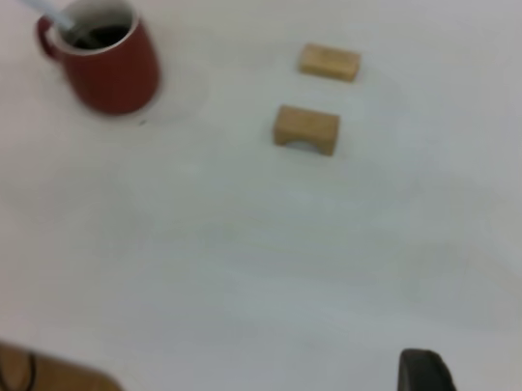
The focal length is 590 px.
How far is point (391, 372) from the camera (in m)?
0.484
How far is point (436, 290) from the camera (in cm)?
51.8
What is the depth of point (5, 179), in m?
0.575
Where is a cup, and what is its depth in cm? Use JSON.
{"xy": [106, 57], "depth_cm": 53.9}
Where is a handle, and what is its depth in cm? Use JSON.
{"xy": [42, 26], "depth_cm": 58.6}
